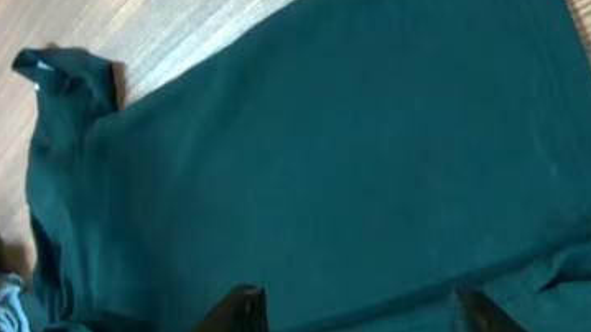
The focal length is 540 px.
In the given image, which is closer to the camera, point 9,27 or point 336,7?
point 336,7

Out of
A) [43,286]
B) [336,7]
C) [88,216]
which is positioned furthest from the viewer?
[43,286]

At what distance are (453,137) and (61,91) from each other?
15.22 inches

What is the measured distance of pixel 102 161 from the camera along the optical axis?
1.641 feet

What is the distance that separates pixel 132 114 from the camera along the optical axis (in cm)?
45.8

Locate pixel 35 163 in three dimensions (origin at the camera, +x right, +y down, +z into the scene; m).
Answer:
(-0.255, -0.004, 0.563)

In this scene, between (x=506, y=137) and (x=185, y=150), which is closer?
(x=506, y=137)

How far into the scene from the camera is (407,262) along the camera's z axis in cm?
30.0

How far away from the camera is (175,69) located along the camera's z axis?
416 millimetres

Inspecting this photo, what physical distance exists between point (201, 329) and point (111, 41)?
17.17 inches

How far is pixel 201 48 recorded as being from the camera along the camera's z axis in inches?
15.42

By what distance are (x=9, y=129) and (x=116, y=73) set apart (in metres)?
0.228

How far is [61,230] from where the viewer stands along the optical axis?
55.9 cm

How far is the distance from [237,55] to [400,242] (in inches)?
6.61

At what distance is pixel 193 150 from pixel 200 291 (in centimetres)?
11.0

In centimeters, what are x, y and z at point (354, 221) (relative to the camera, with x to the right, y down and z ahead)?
(3.6, 3.2, 32.0)

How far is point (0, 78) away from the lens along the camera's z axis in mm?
625

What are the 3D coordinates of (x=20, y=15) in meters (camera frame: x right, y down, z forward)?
(-0.282, -0.157, 0.573)

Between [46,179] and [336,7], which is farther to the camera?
[46,179]

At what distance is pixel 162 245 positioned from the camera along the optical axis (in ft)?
1.505

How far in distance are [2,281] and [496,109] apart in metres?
0.598

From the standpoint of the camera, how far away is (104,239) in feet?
1.700

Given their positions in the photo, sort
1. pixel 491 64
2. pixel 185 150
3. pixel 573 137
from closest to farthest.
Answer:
pixel 573 137, pixel 491 64, pixel 185 150
